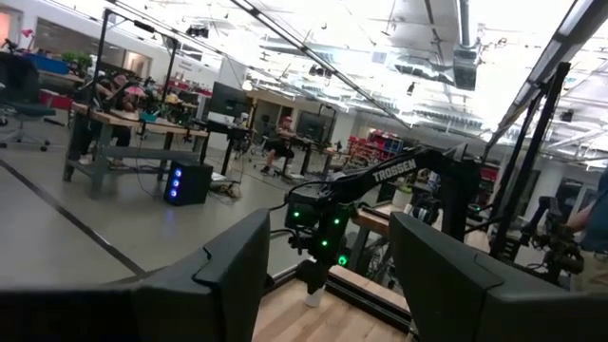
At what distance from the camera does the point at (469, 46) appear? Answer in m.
4.50 m, roughly.
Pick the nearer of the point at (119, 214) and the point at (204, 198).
The point at (119, 214) is nearer.
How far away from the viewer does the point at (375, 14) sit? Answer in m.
Approximately 4.82 m.
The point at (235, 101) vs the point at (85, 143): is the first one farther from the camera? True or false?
True.
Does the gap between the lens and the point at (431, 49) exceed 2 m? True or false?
True.
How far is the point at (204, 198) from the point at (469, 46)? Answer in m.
approx 4.34 m
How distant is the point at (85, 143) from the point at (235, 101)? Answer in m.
Roughly 2.09 m in a straight line.
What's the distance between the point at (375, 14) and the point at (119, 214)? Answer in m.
My estimate is 4.51 m.
